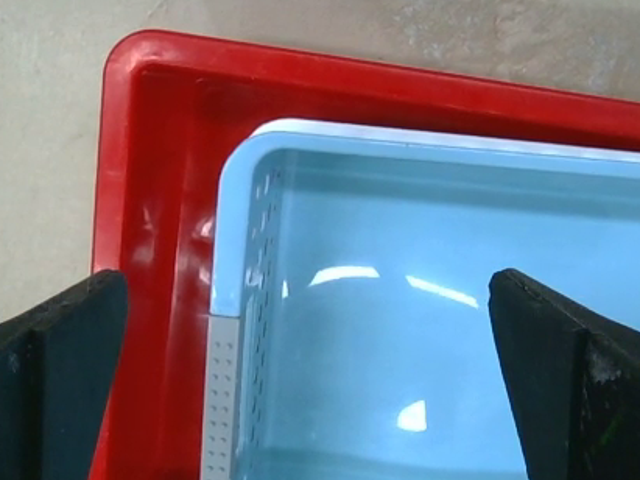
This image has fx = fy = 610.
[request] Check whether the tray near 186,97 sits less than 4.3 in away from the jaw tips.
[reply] No.
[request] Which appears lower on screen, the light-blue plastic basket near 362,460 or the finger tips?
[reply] The light-blue plastic basket near 362,460.
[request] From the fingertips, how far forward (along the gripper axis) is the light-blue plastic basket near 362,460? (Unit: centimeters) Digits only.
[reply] 2.0
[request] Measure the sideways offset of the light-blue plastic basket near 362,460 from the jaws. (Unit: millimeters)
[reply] 27 right
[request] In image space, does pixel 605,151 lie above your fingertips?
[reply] Yes.
